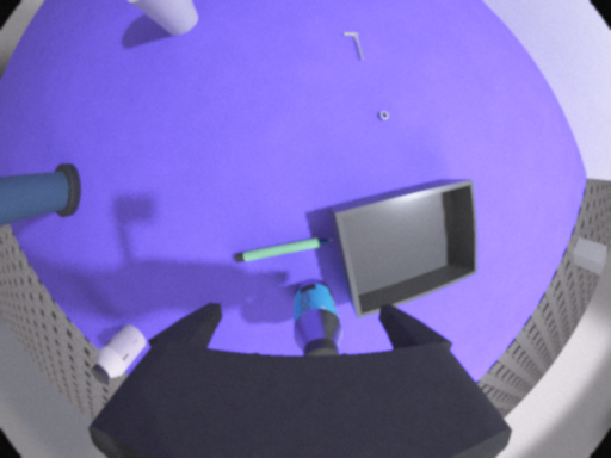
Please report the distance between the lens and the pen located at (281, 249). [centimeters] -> 24.6 cm
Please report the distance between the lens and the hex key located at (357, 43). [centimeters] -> 20.6 cm
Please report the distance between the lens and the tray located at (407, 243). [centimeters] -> 25.9 cm
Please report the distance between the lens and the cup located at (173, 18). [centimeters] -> 15.5 cm
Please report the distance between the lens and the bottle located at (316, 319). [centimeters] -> 18.4 cm
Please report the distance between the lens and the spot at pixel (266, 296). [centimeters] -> 26.8 cm
